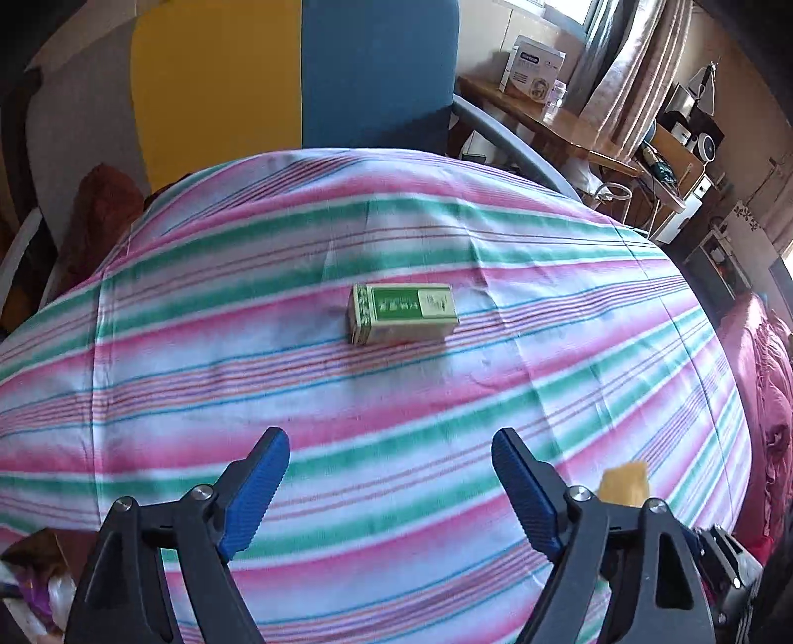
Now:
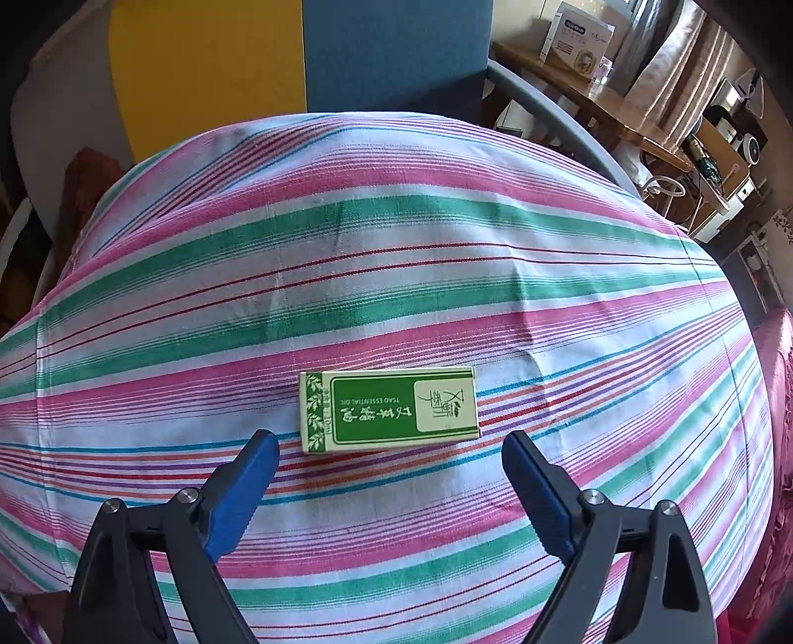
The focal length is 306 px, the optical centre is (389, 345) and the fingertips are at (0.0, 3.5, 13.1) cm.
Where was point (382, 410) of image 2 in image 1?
[401, 304]
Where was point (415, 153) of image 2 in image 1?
[407, 175]
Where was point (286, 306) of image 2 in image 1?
[335, 260]
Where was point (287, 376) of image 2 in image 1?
[336, 301]
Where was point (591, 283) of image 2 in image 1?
[528, 254]
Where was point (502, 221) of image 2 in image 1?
[461, 214]
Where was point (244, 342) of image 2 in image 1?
[306, 282]
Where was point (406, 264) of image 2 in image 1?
[405, 237]
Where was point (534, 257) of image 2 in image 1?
[484, 236]
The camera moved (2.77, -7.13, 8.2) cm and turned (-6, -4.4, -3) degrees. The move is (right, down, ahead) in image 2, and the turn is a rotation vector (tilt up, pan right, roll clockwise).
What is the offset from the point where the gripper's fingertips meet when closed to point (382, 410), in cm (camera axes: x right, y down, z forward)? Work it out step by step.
Match in image 1: (401, 304)
Lens distortion: small
With the camera's turn undone = (401, 304) rotated by (6, 4.4, 3) degrees = (428, 272)
Disparity in y = 272 - 410 = -138 px
Pixels from centre = 272 - 345 = -73 px
Depth = (focal length · move down - pixels from centre · move ahead) / disparity = (306 · (-7.13) - (-73) · 8.2) / (-138) = (-2181.78 - (-598.6)) / (-138) = -1583.18 / (-138) = 11.5 cm
Right of the camera = (x - centre x) · depth / focal length = (382 - 389) · 11.5 / 306 = -0.3 cm
Down from the camera = (y - centre y) · depth / focal length = (410 - 345) · 11.5 / 306 = 2.4 cm
Offset = (right, down, depth) - fingertips = (-0.3, 2.4, 11.5) - (0.0, 3.5, 13.1) = (-0.3, -1.1, -1.6) cm
Would the fingertips close on that exact spot? maybe
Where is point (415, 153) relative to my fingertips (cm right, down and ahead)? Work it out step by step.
Match in image 1: (407, 175)
Lens distortion: large, but it mostly cancels out here
With the camera's turn undone = (407, 175) rotated by (6, 4.4, 3) degrees = (443, 130)
Disparity in x = 443 - 415 = 28 px
Pixels from centre = 443 - 389 = 54 px
Depth = (focal length · move right - pixels from centre · move ahead) / disparity = (306 · 2.77 - 54 · 8.2) / 28 = (847.62 - 442.8) / 28 = 404.82 / 28 = 14.5 cm
Right of the camera ≈ 1.4 cm
Down from the camera ≈ -10.7 cm
Offset = (right, down, depth) - fingertips = (1.4, -10.7, 14.5) - (0.0, 3.5, 13.1) = (1.4, -14.2, 1.4) cm
Would the fingertips close on that exact spot? no
